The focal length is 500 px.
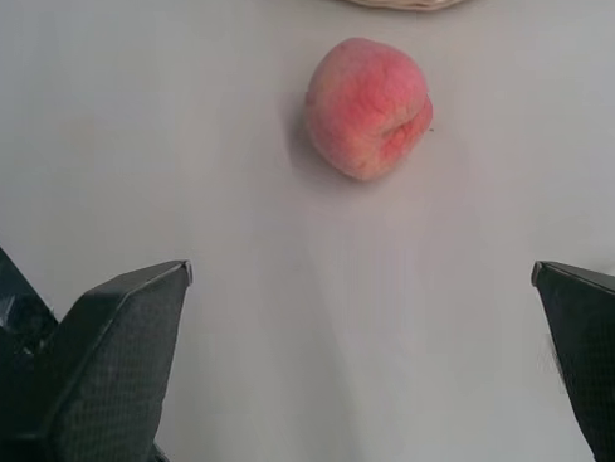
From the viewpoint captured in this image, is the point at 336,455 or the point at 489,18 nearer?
the point at 336,455

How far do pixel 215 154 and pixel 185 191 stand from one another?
0.03 m

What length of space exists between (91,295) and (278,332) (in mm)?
145

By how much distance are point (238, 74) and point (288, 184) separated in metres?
0.07

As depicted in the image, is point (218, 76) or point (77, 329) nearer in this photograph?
point (77, 329)

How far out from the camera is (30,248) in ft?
0.74

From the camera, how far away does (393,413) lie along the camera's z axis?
7.90 inches

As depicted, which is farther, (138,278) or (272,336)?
(272,336)

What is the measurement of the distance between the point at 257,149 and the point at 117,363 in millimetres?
191

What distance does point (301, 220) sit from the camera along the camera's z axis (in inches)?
9.27

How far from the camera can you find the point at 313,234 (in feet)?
0.76

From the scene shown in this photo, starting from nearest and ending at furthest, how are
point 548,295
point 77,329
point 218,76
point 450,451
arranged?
point 77,329 < point 548,295 < point 450,451 < point 218,76

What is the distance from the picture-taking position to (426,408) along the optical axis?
201 millimetres

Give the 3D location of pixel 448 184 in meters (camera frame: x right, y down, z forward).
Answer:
(0.070, -0.023, 0.244)

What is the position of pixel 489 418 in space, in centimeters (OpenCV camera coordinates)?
(7.4, 7.6, 19.8)

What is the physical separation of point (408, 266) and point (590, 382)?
0.488ft

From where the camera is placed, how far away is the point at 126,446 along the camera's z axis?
7.0 centimetres

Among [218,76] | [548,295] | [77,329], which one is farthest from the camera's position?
[218,76]

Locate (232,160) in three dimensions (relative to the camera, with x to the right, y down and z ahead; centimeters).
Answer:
(-3.7, -3.5, 24.8)

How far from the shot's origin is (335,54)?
21.1 cm

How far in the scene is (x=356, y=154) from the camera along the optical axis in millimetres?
216

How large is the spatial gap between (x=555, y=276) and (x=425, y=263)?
13.5cm

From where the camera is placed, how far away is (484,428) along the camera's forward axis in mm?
196
